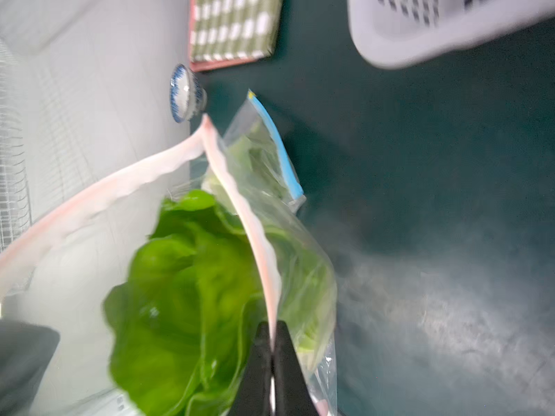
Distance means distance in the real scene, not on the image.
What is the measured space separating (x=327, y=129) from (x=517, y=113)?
176 mm

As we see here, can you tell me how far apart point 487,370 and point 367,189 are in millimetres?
182

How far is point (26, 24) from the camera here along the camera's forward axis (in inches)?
17.02

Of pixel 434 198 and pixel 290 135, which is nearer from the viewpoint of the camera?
pixel 434 198

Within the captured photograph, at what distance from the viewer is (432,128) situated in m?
0.226

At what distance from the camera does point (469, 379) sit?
0.720 ft

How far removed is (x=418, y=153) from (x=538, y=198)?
3.53 inches

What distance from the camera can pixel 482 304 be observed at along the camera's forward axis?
0.209 m

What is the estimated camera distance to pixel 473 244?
21.0 cm

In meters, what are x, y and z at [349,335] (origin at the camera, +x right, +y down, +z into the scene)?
(0.092, 0.152, 0.308)

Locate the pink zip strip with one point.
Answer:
[261, 274]

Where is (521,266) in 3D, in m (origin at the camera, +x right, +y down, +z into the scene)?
(0.190, 0.042, 0.190)

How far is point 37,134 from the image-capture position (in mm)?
467

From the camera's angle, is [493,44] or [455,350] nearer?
[493,44]

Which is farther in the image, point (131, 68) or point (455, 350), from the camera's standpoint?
point (131, 68)

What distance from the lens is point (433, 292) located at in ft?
0.771

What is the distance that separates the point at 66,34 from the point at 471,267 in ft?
2.564

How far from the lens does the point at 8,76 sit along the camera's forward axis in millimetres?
418
